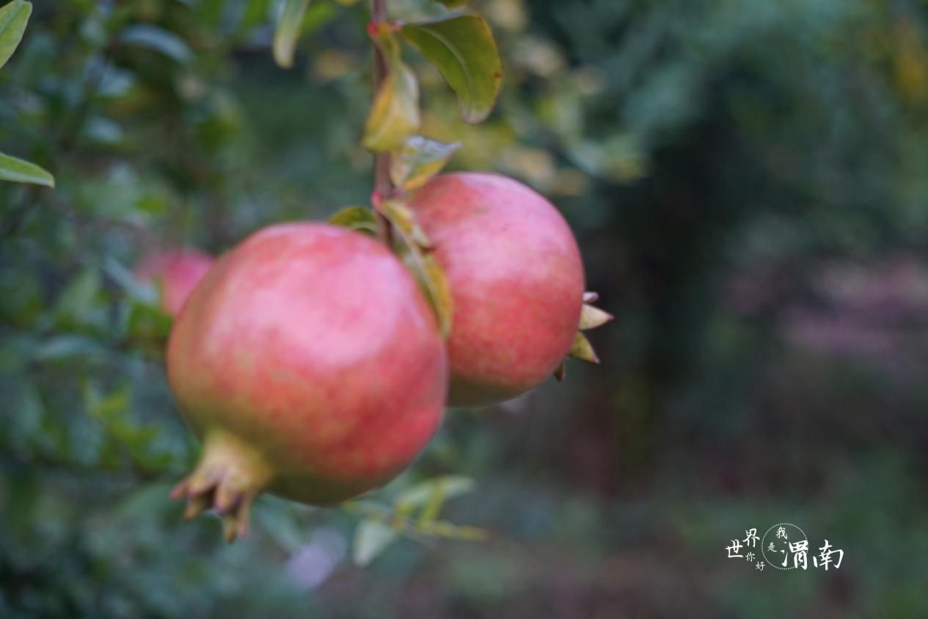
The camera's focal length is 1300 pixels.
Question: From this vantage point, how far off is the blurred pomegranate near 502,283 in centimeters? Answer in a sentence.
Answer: The depth is 43 cm.

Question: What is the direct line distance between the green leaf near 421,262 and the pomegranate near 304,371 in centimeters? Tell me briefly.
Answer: Around 6 cm.

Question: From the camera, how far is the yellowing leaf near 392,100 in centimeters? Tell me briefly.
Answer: About 42 cm from the camera.

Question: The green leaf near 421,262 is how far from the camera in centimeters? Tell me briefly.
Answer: Looks like 41 cm.

